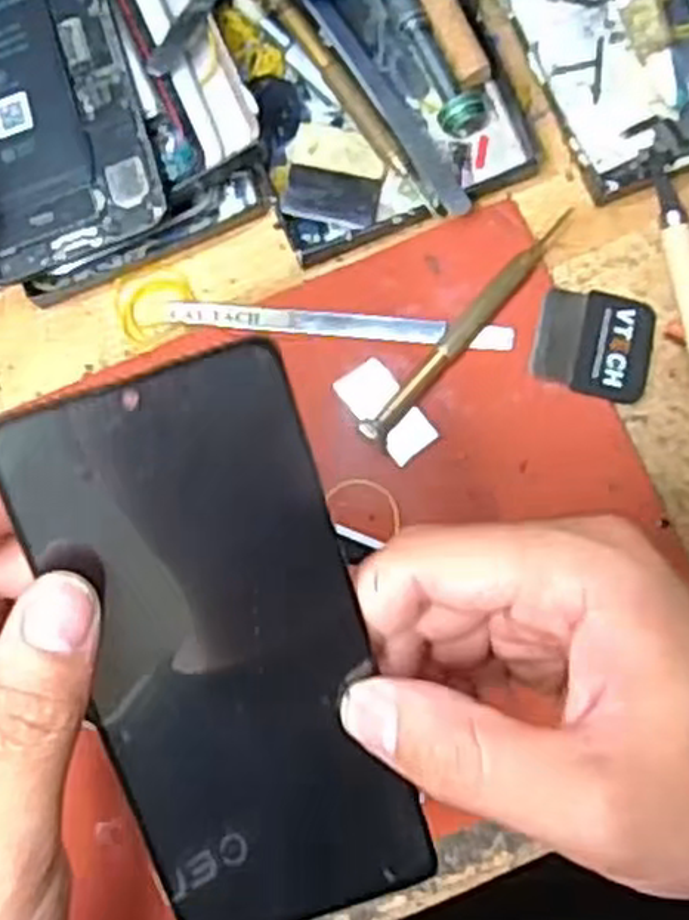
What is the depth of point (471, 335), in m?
0.362
